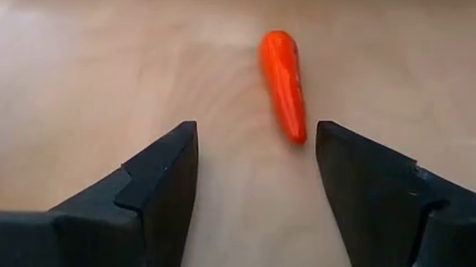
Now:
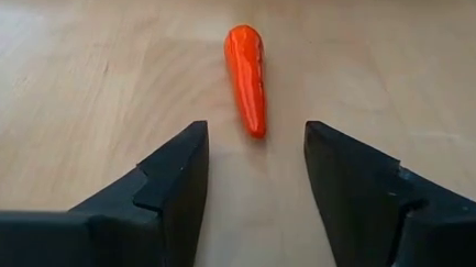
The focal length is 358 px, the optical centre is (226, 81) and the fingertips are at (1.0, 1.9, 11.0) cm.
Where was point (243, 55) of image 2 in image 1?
[279, 60]
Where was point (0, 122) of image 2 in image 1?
[39, 123]
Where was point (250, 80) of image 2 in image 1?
[288, 85]
